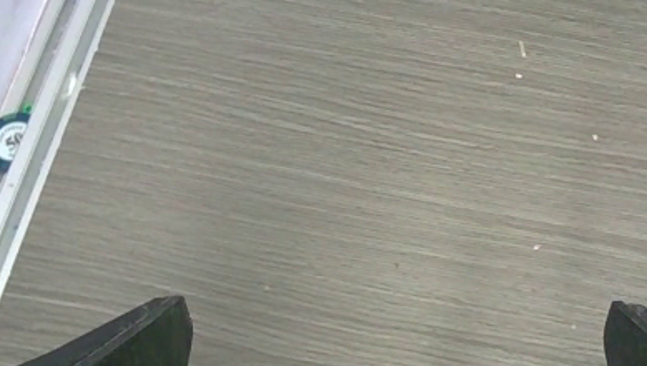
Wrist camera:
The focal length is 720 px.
deeper of point [563, 102] and point [74, 34]: point [74, 34]
depth reading for point [621, 192]: 14.7 inches
point [115, 205] distance from lens: 15.9 inches
depth to point [208, 203]: 15.7 inches
farther target (point [333, 325], point [150, 5]): point [150, 5]
